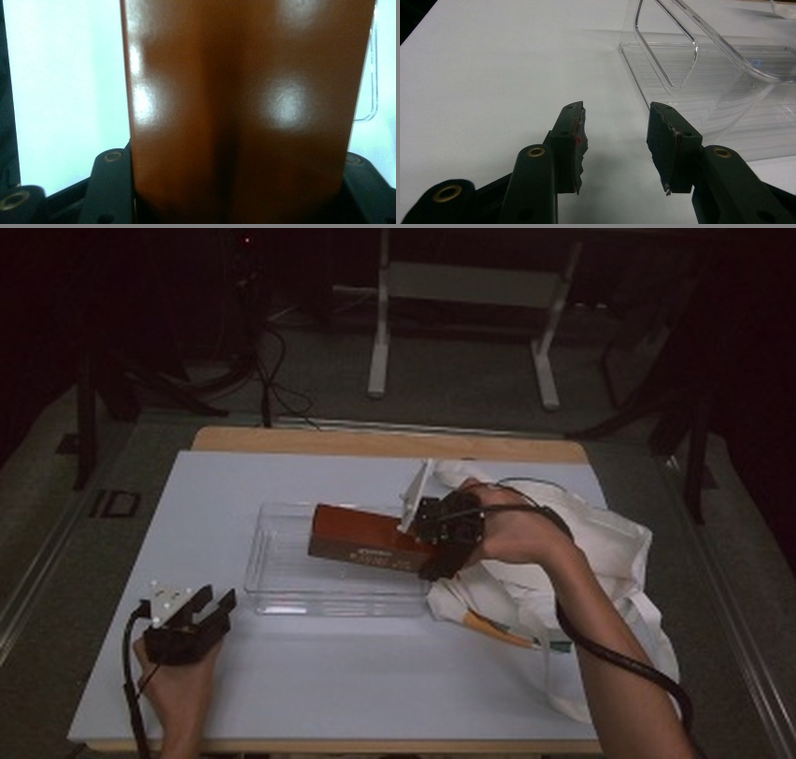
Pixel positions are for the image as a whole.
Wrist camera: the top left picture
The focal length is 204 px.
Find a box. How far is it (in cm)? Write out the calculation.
Position in the image: (243, 107)
Edges: (129, 112), (354, 112)
Apparent size = 354 − 129 = 225 px
Real size ≈ 6.3 cm
Distance from the camera = focal length × real size / apparent size = 204 × 6.3 / 225 = 5.7 cm
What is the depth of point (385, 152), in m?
0.238
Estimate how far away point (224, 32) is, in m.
0.051
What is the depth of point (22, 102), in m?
0.213
